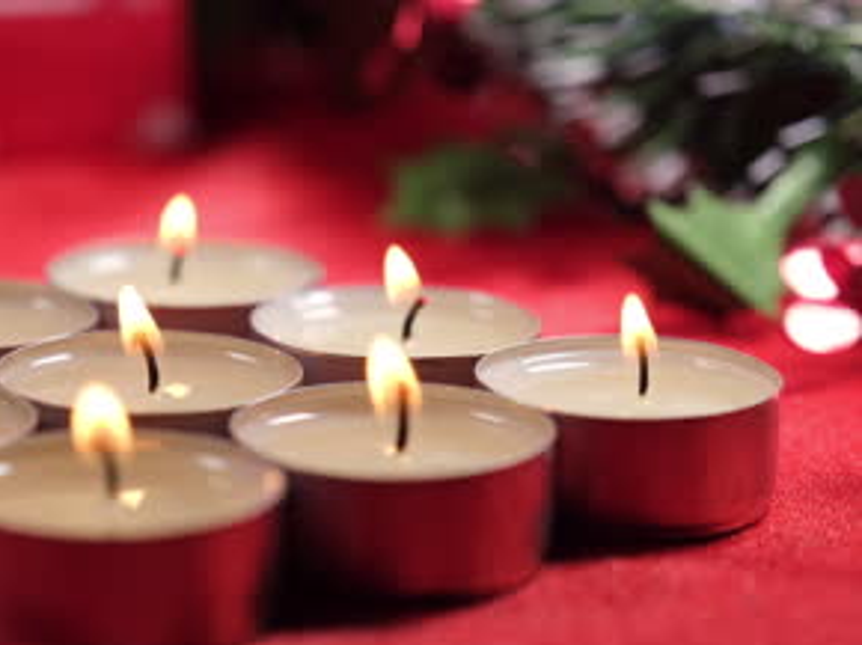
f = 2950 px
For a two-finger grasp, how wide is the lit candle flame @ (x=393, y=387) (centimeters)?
0.6 centimeters.
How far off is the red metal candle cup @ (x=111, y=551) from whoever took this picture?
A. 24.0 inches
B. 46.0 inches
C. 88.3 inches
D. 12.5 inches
D
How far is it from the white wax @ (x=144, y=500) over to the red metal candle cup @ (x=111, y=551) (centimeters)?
2.4 centimeters.
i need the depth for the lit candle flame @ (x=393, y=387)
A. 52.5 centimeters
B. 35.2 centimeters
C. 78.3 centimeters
B
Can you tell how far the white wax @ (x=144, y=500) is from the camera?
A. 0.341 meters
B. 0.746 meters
A
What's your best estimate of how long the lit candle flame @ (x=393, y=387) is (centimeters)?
1.3 centimeters.
